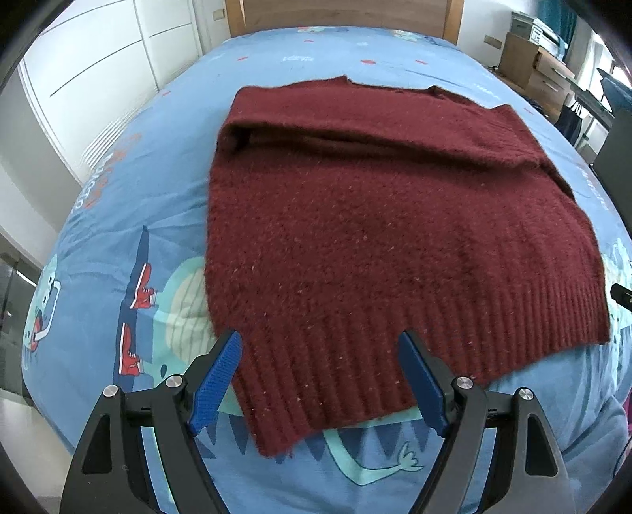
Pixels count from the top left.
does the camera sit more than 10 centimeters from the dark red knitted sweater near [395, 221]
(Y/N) Y
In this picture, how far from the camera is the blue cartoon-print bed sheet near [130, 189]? 28.5 centimeters or so.
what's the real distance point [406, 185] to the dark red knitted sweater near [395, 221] Around 4.5 centimeters.
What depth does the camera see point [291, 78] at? It's 43.5 centimeters away.
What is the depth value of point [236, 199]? 20.6 centimeters from the camera.
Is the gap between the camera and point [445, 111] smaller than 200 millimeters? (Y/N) N
